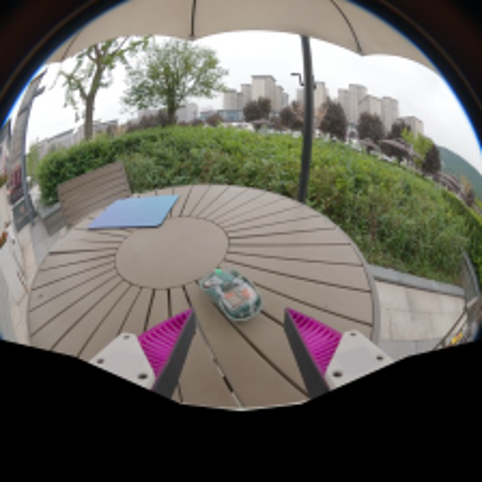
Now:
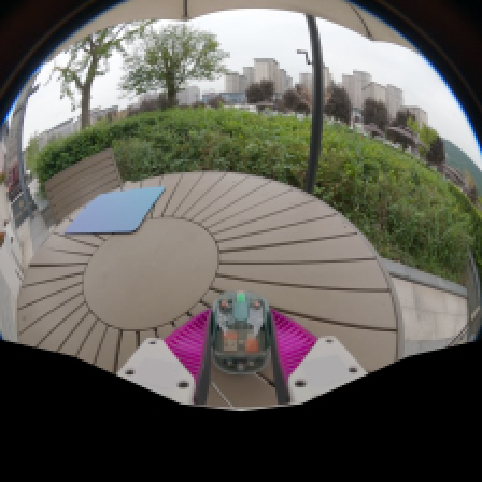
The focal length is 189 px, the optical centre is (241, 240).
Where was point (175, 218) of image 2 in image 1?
[191, 217]
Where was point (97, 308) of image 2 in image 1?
[132, 277]
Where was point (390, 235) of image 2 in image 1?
[381, 244]
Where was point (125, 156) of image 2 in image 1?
[128, 170]
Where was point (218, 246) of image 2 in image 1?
[228, 235]
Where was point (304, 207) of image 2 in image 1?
[295, 210]
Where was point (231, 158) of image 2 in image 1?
[229, 175]
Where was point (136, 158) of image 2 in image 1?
[139, 173]
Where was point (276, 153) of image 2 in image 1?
[272, 171]
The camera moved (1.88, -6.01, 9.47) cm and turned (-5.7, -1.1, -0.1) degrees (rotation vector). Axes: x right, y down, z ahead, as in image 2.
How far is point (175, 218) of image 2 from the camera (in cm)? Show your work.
Same point in image 1: (191, 217)
Lens distortion: small
Corrected for the turn = (191, 217) rotated by (5.7, 1.1, 0.1) degrees = (194, 198)
Shift in y = 198 - 218 = -20 px
Pixels from centre = 198 - 240 = -42 px
Depth = (focal length * move down - pixels from centre * move ahead) / shift = (189 * (-6.01) - (-42) * 9.47) / (-20) = (-1135.89 - (-397.74)) / (-20) = -738.15 / (-20) = 36.9 cm
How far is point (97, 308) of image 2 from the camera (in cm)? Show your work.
Same point in image 1: (132, 277)
Lens distortion: too large to triangulate
Depth by eye ≈ 19.2 cm
